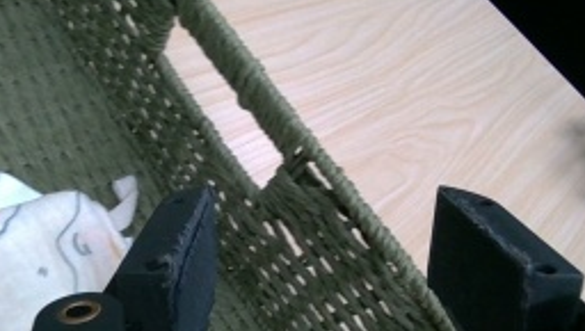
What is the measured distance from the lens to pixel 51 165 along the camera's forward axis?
25.0cm

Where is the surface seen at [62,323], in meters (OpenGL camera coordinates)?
(-0.030, -0.021, -0.063)

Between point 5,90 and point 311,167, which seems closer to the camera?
point 311,167

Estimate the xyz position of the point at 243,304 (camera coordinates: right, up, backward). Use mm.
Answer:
(-25, -72, -253)

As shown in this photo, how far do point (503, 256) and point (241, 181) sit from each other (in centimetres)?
15.0

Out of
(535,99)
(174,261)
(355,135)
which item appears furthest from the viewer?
(535,99)

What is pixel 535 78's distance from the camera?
55.5 cm

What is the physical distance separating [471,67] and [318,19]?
17.7 centimetres

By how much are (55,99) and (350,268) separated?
191mm

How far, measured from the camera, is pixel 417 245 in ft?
1.105

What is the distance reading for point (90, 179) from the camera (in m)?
0.255

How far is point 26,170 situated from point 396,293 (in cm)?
18.9

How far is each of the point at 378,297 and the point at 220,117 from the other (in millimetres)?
182

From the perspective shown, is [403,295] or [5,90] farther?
[5,90]

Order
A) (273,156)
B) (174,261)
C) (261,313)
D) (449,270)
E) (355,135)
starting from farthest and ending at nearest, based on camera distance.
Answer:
(355,135)
(273,156)
(261,313)
(449,270)
(174,261)

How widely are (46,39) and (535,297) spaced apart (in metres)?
0.299

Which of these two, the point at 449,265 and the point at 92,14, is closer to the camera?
the point at 449,265

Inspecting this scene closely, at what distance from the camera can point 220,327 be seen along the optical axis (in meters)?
0.241

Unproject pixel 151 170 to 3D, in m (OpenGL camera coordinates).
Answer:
(-0.077, -0.003, -0.271)

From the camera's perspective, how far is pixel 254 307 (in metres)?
0.250

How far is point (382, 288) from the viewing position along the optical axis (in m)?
0.175

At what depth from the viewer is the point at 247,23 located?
389 millimetres

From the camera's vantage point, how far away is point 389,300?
0.174 m
